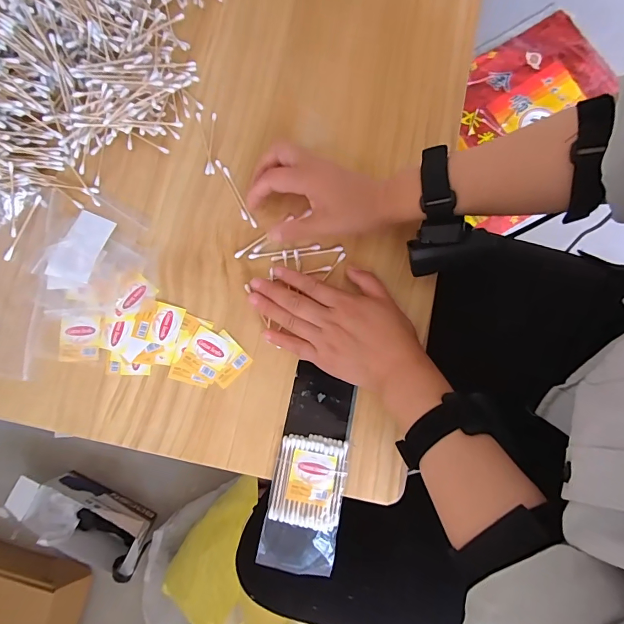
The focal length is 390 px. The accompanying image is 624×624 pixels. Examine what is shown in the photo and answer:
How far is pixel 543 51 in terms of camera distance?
102.8cm

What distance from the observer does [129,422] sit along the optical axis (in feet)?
1.198

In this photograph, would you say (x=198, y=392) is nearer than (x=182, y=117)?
Yes

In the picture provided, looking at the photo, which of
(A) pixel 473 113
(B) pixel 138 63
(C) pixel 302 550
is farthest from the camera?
(A) pixel 473 113

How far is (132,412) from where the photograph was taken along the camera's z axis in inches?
14.47

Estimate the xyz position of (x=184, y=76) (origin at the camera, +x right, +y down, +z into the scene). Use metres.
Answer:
(-0.132, -0.243, 0.397)

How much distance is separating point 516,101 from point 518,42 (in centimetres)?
17.2

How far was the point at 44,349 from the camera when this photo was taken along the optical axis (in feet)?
1.227

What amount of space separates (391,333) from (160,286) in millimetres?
227

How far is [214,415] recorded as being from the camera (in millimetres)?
366

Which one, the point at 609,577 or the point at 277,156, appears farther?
the point at 277,156

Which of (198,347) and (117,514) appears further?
(117,514)

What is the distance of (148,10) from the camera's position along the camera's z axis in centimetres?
40.5

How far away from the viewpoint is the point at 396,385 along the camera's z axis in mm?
325

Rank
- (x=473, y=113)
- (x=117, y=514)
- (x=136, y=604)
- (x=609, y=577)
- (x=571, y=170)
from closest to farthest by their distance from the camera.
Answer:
(x=609, y=577), (x=571, y=170), (x=117, y=514), (x=136, y=604), (x=473, y=113)

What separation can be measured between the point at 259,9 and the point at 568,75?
98.3cm

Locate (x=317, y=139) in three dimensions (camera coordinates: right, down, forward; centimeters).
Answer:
(0.6, -18.5, 41.4)

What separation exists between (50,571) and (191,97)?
0.919m

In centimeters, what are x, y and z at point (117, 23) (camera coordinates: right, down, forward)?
(-19.9, -29.5, 39.1)

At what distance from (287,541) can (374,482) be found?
0.303ft

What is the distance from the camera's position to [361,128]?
1.374 feet

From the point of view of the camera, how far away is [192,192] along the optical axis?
0.397 meters

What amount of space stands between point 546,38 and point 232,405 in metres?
1.259
